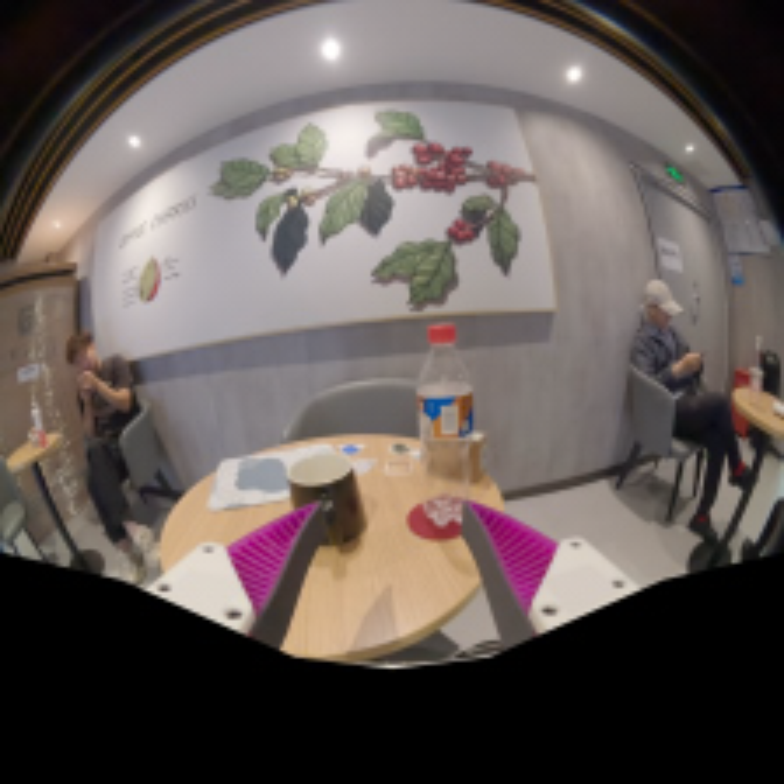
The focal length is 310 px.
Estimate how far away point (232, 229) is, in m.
1.223
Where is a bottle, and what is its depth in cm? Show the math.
Position in the image: (446, 393)
Edge pixels: (421, 423), (470, 423)
Span in the image = 470 - 421 = 49 px
Actual span: about 5.3 cm
Depth = focal length * actual span / span in the image = 310 * 5.3 / 49 = 33.5 cm
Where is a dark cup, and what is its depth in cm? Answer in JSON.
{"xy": [327, 481], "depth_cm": 34.3}
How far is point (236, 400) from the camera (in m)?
1.500
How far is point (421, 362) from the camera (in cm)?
143.0
